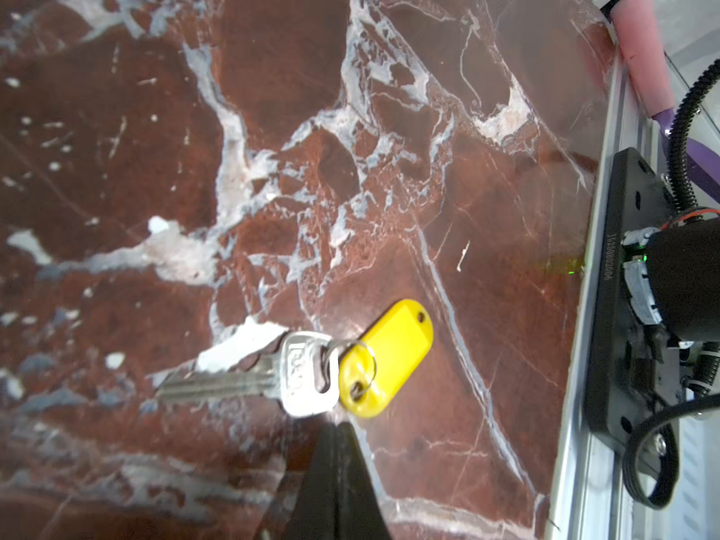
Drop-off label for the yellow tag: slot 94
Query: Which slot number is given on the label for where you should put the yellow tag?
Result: The yellow tag should go in slot 94.
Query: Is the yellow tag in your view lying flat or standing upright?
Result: Lying flat.
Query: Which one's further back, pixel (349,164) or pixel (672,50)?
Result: pixel (672,50)
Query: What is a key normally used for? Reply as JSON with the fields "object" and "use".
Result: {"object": "key", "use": "locking and unlocking a lock"}
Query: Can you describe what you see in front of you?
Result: A silver key attached to a yellow tag by a metal ring lies on a reddish-brown, marble-patterned surface with white and grey veins. Along the right side there is a metal edge with black equipment and cables next to it. A dark pointed shape, probably part of my gripper, reaches in from the bottom.
